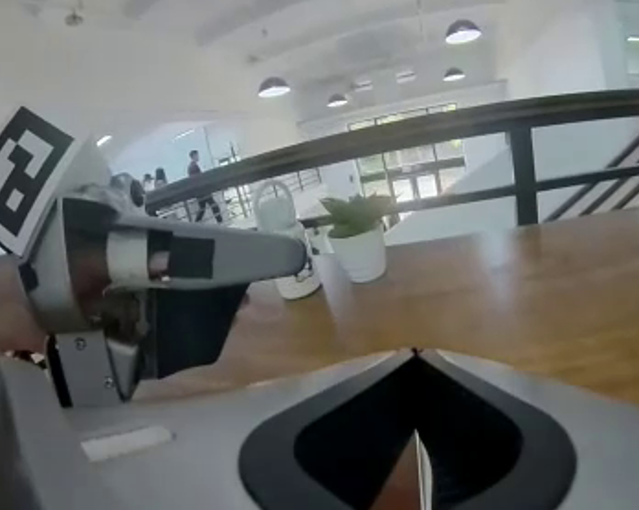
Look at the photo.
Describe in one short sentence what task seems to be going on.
A gripper seems to be reaching toward a white container on a wooden table.
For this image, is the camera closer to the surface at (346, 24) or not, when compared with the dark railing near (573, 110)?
no
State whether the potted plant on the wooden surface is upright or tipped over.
Upright
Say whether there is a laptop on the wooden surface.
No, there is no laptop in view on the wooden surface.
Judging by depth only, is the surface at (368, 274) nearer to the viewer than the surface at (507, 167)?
yes
